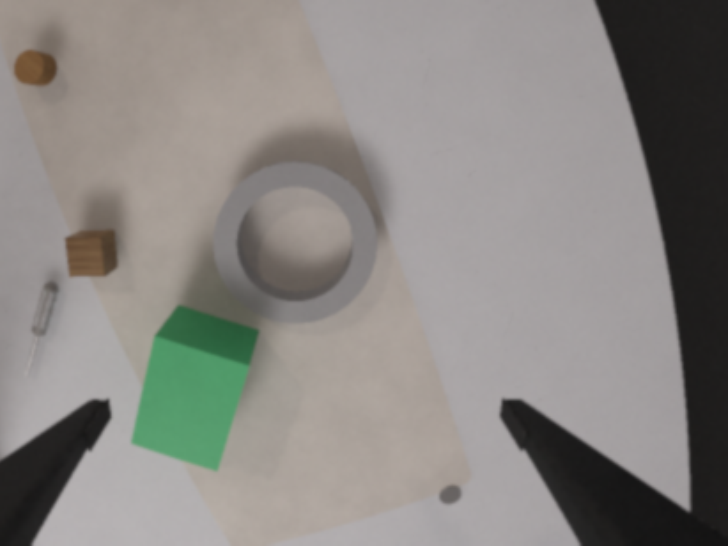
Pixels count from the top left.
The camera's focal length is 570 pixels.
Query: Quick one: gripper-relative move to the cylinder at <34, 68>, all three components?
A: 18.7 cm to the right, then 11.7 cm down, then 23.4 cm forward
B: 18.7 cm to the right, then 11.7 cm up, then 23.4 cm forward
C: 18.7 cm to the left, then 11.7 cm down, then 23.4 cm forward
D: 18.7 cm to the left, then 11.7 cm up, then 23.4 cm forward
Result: D: 18.7 cm to the left, then 11.7 cm up, then 23.4 cm forward
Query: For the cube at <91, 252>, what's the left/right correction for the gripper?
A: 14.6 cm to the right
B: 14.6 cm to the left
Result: B: 14.6 cm to the left
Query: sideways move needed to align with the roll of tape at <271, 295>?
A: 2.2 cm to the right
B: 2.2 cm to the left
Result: B: 2.2 cm to the left
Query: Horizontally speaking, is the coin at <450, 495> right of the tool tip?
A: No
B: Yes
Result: B: Yes
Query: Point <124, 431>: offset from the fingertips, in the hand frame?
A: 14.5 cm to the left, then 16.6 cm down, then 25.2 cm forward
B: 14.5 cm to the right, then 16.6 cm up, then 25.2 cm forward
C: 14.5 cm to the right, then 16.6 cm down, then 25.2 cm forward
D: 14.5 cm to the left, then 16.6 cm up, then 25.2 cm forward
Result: A: 14.5 cm to the left, then 16.6 cm down, then 25.2 cm forward
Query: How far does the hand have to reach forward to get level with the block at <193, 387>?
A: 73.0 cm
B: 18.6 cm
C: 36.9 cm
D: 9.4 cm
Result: B: 18.6 cm
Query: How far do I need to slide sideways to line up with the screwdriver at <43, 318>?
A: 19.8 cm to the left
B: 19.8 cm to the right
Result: A: 19.8 cm to the left
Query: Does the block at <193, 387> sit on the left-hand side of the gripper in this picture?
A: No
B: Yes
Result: B: Yes
